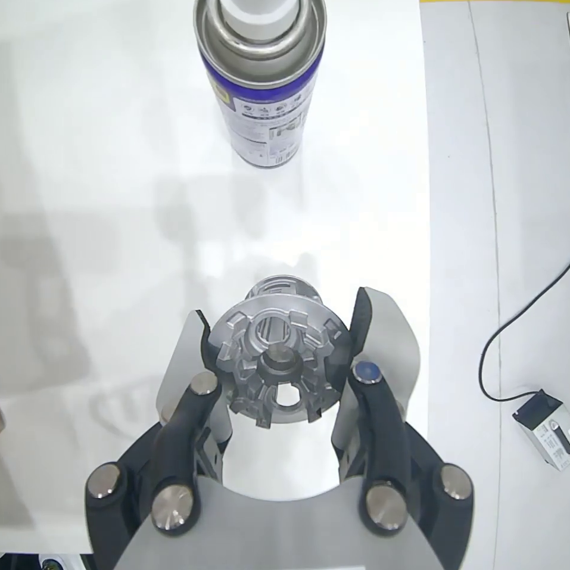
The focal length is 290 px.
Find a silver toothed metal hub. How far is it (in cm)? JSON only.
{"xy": [282, 336], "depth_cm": 10.4}
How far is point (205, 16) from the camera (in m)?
0.09
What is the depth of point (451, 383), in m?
0.83
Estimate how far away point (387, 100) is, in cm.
17.9
